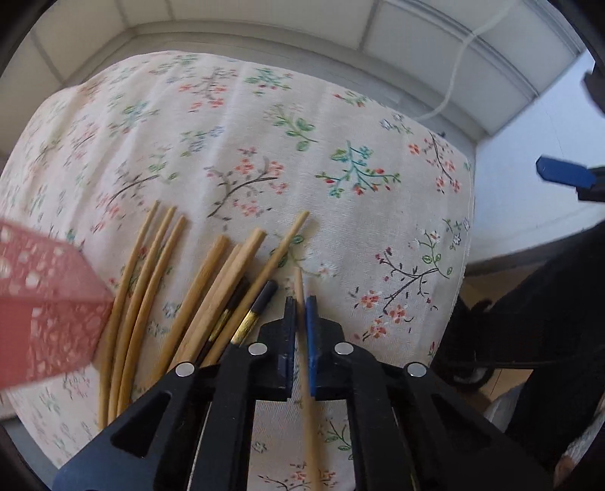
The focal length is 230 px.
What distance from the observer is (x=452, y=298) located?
137 millimetres

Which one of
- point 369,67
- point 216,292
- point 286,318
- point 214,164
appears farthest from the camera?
point 369,67

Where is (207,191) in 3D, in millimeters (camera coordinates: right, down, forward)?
(-59, -35, 134)

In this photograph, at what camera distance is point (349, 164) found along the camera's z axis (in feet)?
0.483

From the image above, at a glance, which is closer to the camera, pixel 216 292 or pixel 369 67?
pixel 216 292

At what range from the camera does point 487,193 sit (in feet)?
1.312

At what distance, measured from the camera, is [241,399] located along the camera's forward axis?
2.10 inches

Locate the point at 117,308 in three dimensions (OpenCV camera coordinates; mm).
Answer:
(-118, 39, 110)

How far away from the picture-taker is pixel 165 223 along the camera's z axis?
12.5 centimetres

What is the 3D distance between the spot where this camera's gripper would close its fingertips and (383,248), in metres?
0.060

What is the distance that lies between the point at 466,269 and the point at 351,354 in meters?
0.454

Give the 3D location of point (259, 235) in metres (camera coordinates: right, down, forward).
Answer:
(-0.023, -0.006, 0.124)

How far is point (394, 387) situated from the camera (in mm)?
63

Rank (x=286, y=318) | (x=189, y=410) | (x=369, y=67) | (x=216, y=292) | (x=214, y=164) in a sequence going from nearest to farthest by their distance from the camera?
(x=189, y=410)
(x=286, y=318)
(x=216, y=292)
(x=214, y=164)
(x=369, y=67)

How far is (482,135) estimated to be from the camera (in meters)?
0.470

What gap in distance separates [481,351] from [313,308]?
31.8 cm

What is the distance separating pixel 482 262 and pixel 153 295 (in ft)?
1.585

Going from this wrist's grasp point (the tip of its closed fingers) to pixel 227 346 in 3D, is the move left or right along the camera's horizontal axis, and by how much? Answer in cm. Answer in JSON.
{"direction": "left", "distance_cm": 4.2}

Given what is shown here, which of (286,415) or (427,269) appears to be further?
(427,269)

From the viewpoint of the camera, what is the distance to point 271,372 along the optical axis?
0.232ft

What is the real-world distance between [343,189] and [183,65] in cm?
20.8

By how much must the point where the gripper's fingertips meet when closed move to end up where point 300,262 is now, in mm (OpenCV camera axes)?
(-1, -26, 2)

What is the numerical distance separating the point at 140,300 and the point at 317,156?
5.76 inches

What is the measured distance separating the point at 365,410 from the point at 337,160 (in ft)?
0.463

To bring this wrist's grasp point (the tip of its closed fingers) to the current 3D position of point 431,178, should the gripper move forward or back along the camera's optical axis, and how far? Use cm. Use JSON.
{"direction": "forward", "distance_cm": 2.1}

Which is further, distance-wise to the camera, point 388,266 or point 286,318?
point 388,266

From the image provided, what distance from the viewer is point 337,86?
0.164m
